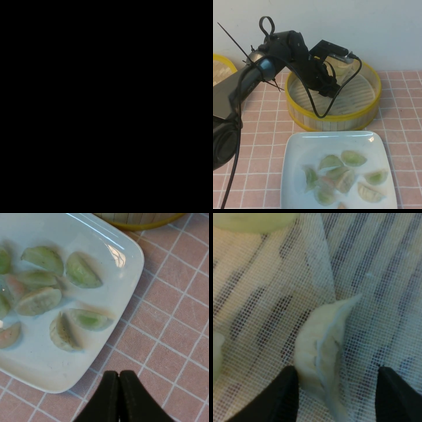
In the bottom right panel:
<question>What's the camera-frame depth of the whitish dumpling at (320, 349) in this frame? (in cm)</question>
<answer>11 cm</answer>
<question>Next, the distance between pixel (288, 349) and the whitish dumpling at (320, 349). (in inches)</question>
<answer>1 in</answer>
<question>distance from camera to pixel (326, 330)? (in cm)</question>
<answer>11 cm</answer>
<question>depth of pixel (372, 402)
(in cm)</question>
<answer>12 cm</answer>
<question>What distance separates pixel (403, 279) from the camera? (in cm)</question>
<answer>14 cm</answer>
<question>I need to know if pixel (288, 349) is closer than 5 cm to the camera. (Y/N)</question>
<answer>N</answer>
